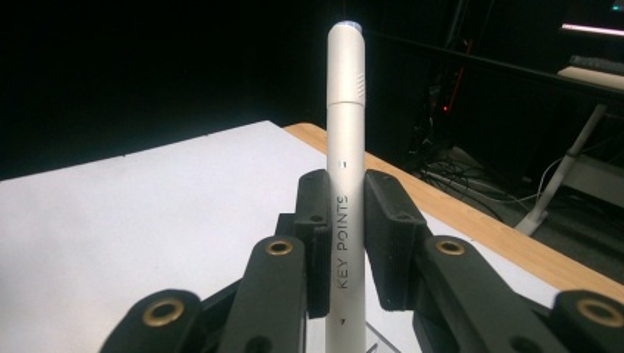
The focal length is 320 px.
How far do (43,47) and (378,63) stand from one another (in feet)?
4.200

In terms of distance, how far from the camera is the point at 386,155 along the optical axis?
5.636 ft

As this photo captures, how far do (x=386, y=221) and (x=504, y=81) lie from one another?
1956mm

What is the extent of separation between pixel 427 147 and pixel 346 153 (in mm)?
2009

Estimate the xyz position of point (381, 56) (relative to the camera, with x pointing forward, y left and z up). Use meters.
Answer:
(1.475, -0.324, 0.553)

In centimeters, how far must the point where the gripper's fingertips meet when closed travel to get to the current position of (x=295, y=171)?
35.8

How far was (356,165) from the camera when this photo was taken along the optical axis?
88 millimetres

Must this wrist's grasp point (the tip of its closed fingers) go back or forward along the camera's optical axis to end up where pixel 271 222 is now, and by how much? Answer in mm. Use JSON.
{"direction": "forward", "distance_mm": 256}

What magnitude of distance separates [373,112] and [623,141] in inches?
41.08

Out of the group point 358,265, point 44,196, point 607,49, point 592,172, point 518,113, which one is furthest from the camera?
point 518,113

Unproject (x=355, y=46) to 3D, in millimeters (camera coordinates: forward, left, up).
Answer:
(97, -13, 40)

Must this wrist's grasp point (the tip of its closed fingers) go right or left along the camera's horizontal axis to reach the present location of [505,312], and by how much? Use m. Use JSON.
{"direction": "right", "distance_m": 0.020}

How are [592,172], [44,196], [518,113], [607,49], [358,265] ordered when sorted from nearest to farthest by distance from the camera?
[358,265], [44,196], [607,49], [592,172], [518,113]

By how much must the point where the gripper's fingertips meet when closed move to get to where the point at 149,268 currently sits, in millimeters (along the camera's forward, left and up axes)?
(184, 160, -79)

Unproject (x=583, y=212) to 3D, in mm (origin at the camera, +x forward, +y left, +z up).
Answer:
(1701, -1457, -195)

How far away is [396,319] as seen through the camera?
274mm

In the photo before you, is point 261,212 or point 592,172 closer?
point 261,212

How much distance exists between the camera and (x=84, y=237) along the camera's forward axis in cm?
31.8

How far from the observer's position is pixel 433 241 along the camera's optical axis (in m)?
0.066

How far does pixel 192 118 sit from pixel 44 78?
27.7cm

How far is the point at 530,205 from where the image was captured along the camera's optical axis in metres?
1.671

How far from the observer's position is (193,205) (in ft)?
1.252

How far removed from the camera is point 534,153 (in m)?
1.589

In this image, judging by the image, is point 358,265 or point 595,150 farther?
point 595,150

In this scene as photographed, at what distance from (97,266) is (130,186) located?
13.4 cm

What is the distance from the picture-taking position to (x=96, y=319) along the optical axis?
0.813ft

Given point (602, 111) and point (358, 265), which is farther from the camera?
point (602, 111)
